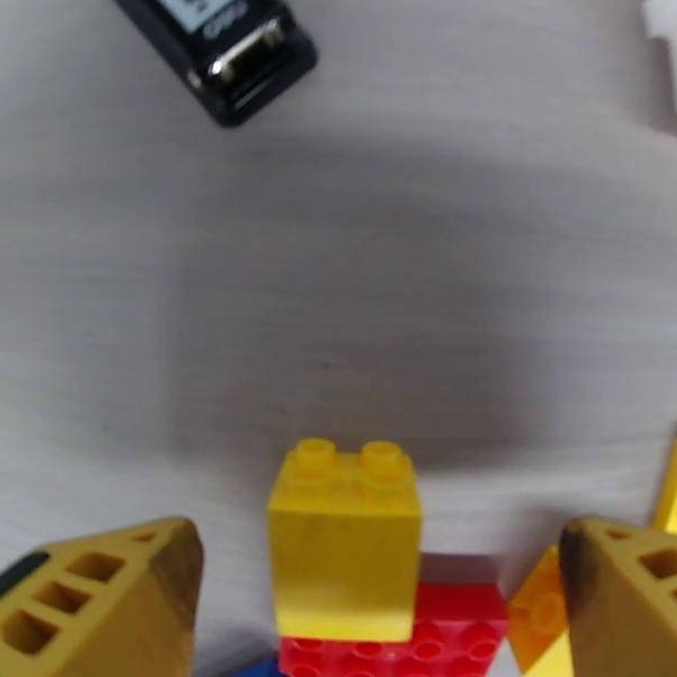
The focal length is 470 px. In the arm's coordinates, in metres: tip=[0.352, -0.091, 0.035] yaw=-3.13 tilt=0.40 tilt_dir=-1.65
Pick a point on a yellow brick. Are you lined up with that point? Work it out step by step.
Yellow brick: at (346, 541)
Where the gripper would land: (383, 551)
Error right in the picture ≈ -0.008 m
Error up in the picture ≈ 0.005 m
Picture right, in the arm's axes = (cos(yaw), sin(yaw)) = (cos(-3.13), sin(-3.13)) = (-1.000, -0.012)
Picture up, in the arm's axes = (-sin(yaw), cos(yaw)) = (0.012, -1.000)
Move = error right · picture right + error up · picture up = -0.008 · (-1.000, -0.012) + 0.005 · (0.012, -1.000) = (0.008, -0.005) m
Target = tip + move = (0.352, -0.091) + (0.008, -0.005) = (0.360, -0.096) m
Distance to move = √(0.008² + (-0.005)²) = 0.009 m
Lined up (within 0.02 m)? 0.009 < 0.02, so yes
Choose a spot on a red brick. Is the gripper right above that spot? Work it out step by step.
Red brick: at (428, 646)
Where the gripper would land: (383, 551)
Error right in the picture ≈ 0.014 m
Error up in the picture ≈ -0.042 m
Picture right, in the arm's axes = (cos(yaw), sin(yaw)) = (cos(-3.13), sin(-3.13)) = (-1.000, -0.012)
Picture up, in the arm's axes = (-sin(yaw), cos(yaw)) = (0.012, -1.000)
Move = error right · picture right + error up · picture up = 0.014 · (-1.000, -0.012) + (-0.042) · (0.012, -1.000) = (-0.015, 0.042) m
Target = tip + move = (0.352, -0.091) + (-0.015, 0.042) = (0.337, -0.049) m
Distance to move = √((-0.015)² + 0.042²) = 0.045 m
Lined up (within 0.02 m)? 0.045 ≥ 0.02, so no
